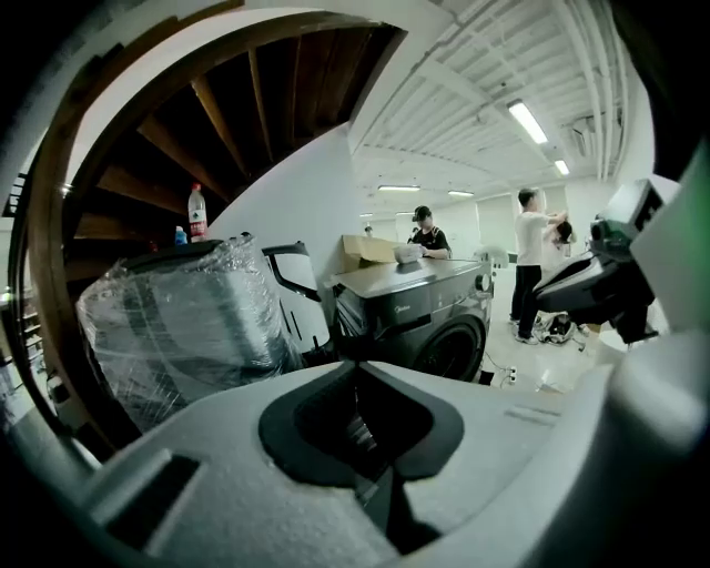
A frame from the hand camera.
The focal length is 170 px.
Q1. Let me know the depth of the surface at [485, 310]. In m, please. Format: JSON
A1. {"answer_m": 0.604}

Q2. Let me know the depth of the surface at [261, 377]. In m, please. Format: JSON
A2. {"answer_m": 0.405}

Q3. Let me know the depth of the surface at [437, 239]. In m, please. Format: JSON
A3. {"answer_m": 1.805}

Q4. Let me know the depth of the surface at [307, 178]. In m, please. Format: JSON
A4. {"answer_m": 1.562}

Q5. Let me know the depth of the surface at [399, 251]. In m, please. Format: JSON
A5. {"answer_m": 0.895}

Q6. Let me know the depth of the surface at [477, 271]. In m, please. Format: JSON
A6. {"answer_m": 0.561}

